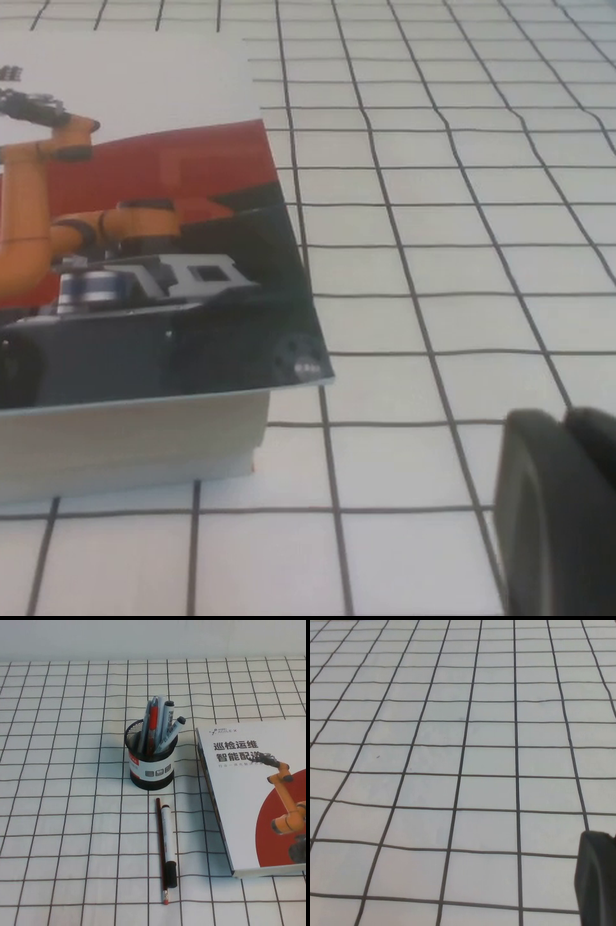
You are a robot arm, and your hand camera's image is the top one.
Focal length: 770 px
Question: camera to the book at [92, 257] distance pls
Give it in millimeters. No need to be exact. Say it as you would aloud.
Answer: two hundred seventy-one millimetres

Question: camera to the spot at [28, 578] distance pls
Give it in millimeters. No need to be exact. Say it as you would aloud.
Answer: two hundred forty millimetres

Question: camera to the spot at [532, 259] distance pls
Give it in millimeters. No need to be exact. Say it as you would aloud.
Answer: three hundred eighty-eight millimetres

Question: camera to the spot at [314, 88] distance pls
Give it in millimeters. No need to be exact. Say it as you would aloud.
Answer: five hundred thirty-eight millimetres

Question: camera to the spot at [584, 403] distance pls
Give it in millimeters. No need to be exact. Say it as you would aloud.
Answer: three hundred twelve millimetres

